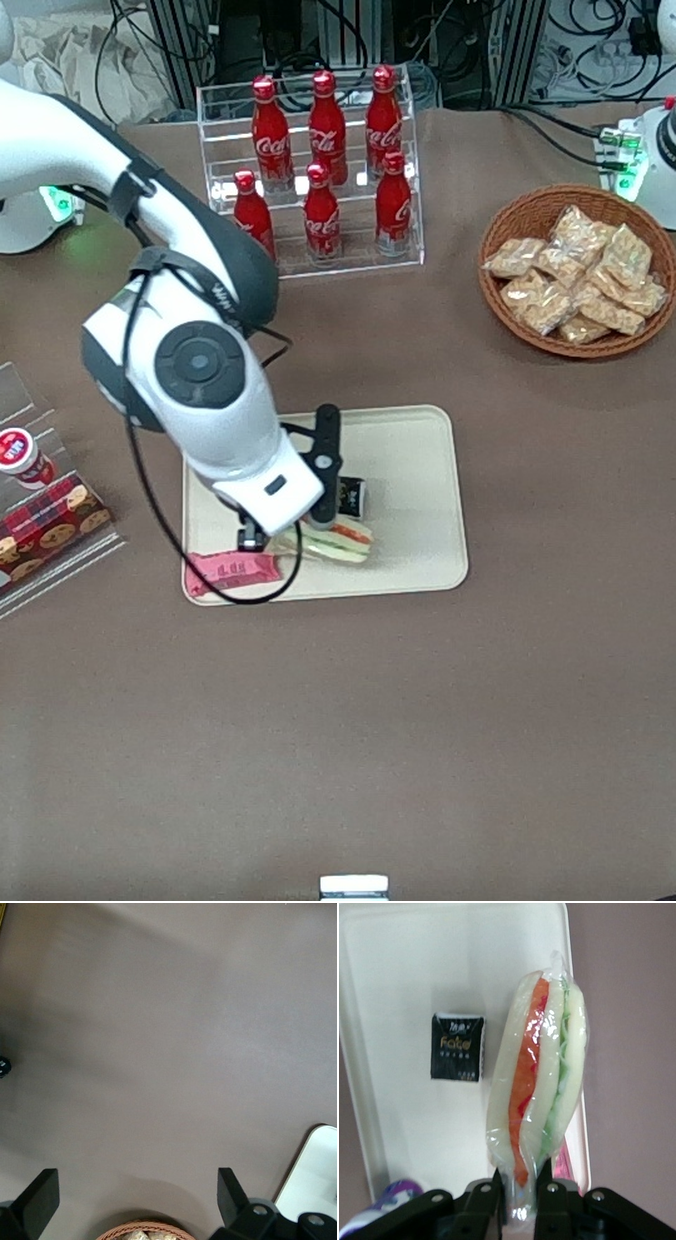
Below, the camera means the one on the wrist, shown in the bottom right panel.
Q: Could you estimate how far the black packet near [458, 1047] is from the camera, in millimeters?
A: 290 mm.
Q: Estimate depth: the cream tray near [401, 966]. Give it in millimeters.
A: 304 mm.
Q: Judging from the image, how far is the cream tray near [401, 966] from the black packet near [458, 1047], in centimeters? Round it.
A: 12 cm.
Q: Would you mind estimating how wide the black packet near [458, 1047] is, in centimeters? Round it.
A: 5 cm.
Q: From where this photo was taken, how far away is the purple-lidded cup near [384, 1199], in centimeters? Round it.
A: 30 cm.
